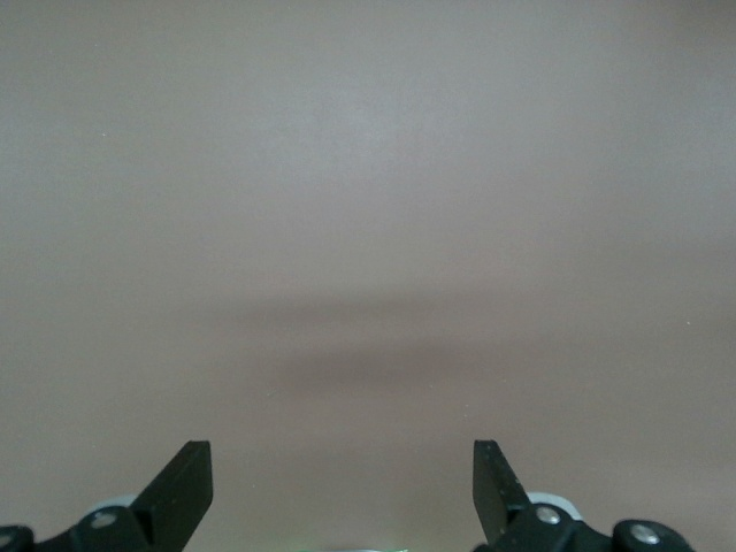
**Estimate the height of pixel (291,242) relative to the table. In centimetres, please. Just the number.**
0.0

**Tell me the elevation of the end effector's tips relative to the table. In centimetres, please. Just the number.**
45.7

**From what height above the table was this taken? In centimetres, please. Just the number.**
60.7

